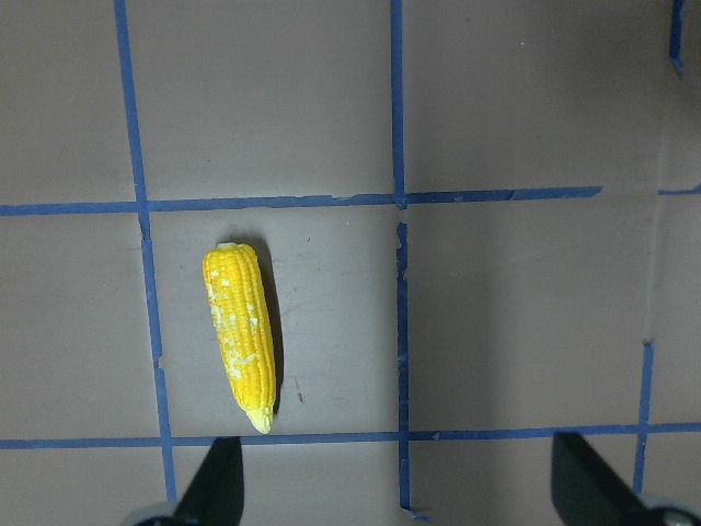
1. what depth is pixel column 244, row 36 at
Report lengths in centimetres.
Around 44.0 centimetres.
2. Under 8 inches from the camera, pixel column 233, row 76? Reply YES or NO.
NO
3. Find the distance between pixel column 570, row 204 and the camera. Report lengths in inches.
Its depth is about 18.3 inches.
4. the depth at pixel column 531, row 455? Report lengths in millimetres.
The camera is 514 millimetres from pixel column 531, row 455.
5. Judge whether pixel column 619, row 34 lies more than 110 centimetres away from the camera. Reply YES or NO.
NO
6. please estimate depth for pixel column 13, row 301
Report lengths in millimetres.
Approximately 486 millimetres.
